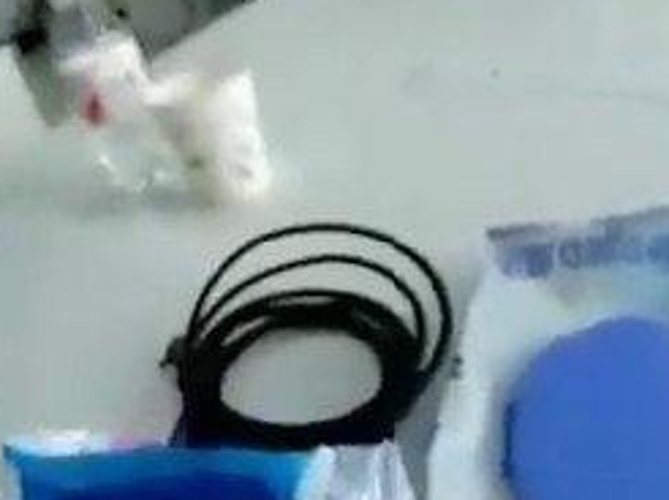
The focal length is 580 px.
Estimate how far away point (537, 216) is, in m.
0.28
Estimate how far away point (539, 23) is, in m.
0.50
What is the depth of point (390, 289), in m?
0.27
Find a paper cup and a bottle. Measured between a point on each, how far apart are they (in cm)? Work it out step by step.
Paper cup: pixel (208, 112), depth ≈ 32.7 cm
Bottle: pixel (99, 58), depth ≈ 35.3 cm
Difference across the image ≈ 9.9 cm
Depth difference = 35.3 - 32.7 = 2.6 cm
Straight-line distance = √(difference across the image² + depth difference²) = √(9.9² + 2.6²) = 10.2 cm
